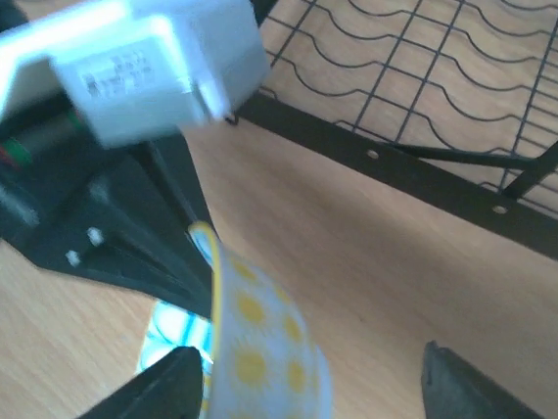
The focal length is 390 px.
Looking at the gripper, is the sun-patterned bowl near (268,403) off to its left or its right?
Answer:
left
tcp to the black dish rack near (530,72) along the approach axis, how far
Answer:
32.2 cm
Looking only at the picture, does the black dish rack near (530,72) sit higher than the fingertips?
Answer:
yes
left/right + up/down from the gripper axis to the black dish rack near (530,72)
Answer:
right by 20.5 cm, up by 5.1 cm
